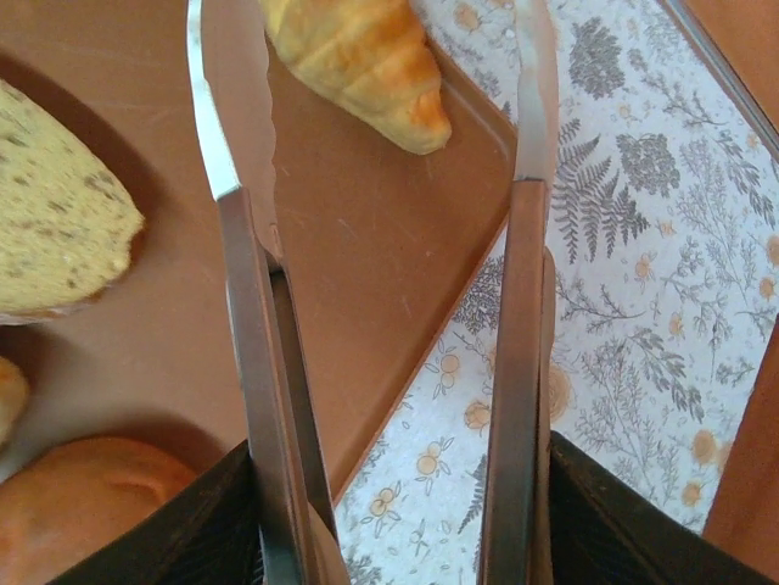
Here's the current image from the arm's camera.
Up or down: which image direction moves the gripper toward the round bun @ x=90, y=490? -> down
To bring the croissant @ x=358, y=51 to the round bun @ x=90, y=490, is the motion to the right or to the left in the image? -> left
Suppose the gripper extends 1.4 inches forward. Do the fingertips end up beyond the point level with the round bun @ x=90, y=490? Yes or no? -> No
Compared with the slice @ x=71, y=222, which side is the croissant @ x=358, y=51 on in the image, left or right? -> right
